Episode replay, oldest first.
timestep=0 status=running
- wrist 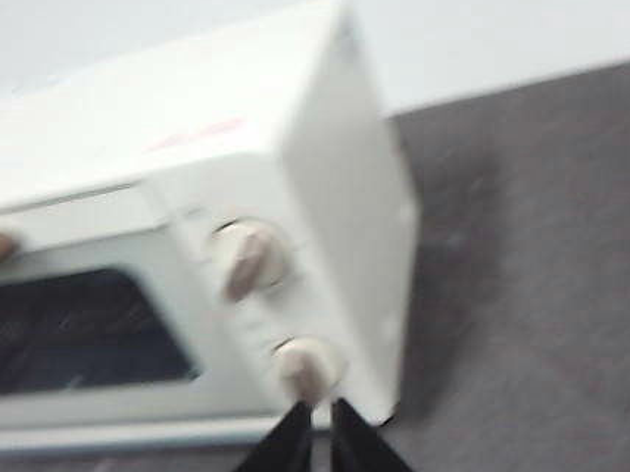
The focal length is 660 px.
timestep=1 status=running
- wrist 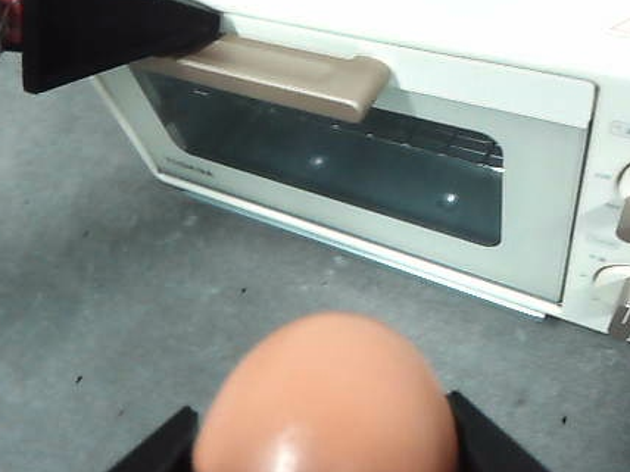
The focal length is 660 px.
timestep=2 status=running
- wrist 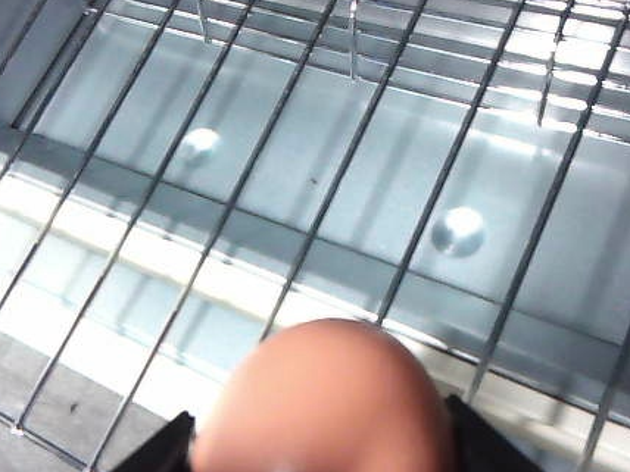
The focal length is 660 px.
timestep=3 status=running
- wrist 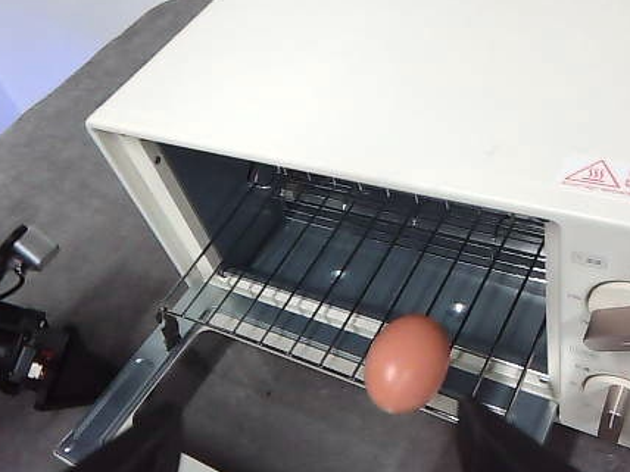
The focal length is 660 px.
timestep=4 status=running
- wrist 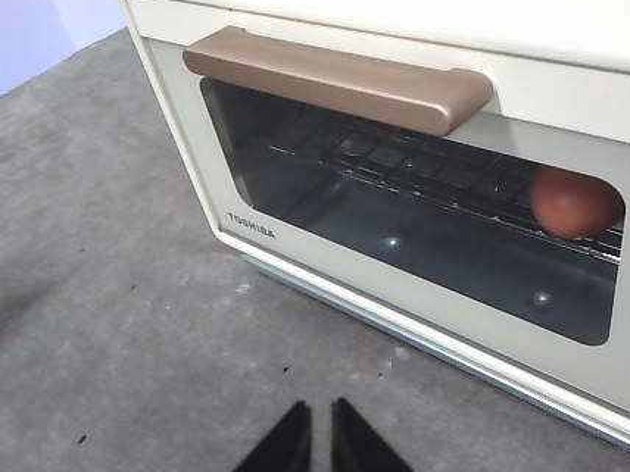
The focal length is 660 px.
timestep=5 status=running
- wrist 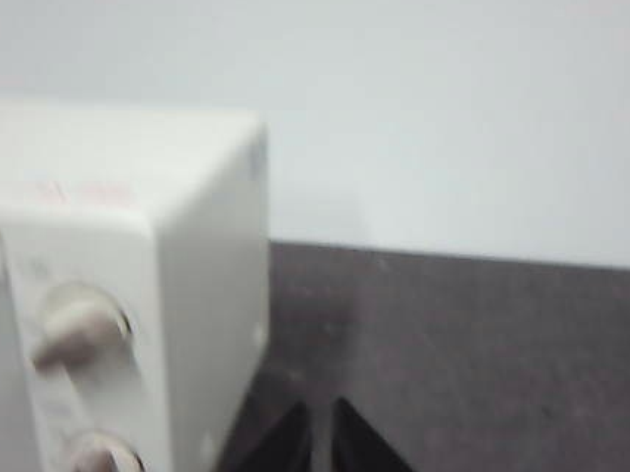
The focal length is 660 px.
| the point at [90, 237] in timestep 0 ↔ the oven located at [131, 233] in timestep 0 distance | 0.022 m |
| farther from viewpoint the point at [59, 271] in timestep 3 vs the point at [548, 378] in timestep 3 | The point at [59, 271] in timestep 3 |
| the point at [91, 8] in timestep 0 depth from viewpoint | 0.740 m |
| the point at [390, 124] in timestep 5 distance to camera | 0.689 m |
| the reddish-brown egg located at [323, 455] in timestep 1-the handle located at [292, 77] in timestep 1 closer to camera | The reddish-brown egg |
